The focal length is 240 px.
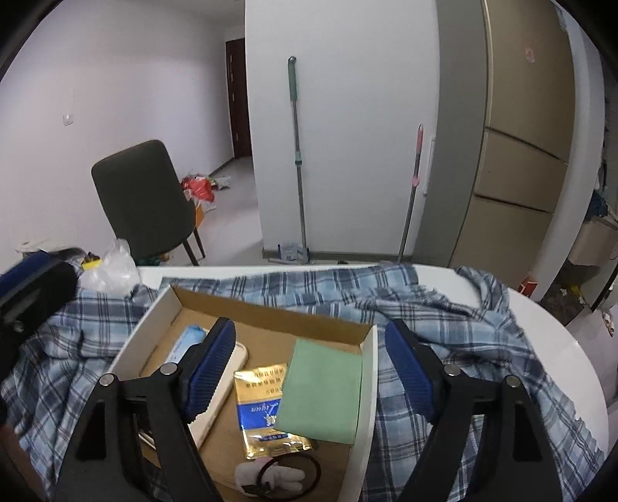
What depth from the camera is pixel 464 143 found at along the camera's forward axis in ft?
2.240

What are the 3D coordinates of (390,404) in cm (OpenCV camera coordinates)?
(7.8, 13.7, 18.2)

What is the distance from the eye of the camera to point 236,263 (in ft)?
5.073

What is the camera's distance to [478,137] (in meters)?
0.577

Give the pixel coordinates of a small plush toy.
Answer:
[270, 477]

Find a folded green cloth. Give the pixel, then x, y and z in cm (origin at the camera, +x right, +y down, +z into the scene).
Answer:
(323, 390), at (1.3, 11.4, 18.1)

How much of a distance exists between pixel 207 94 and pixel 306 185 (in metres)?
2.621

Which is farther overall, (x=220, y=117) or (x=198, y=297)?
(x=220, y=117)

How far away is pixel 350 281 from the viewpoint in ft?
1.048

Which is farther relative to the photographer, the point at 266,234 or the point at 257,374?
the point at 266,234

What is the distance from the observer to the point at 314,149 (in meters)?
1.091

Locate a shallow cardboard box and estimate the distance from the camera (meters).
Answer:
(270,313), 0.234 meters

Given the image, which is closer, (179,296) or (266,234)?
(179,296)

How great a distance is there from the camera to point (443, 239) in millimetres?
958

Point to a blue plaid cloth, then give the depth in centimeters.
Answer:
[444,309], 22.9 centimeters

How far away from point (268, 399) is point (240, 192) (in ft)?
8.534

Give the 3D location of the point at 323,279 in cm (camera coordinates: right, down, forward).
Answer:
(2.1, 2.9, 32.0)

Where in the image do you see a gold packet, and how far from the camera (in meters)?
[267, 409], 0.168 meters

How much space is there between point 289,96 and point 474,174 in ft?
2.870

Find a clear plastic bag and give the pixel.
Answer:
[110,270]

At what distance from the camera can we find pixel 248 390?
0.180m

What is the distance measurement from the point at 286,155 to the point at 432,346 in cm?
112.4

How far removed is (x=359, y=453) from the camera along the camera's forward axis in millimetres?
127
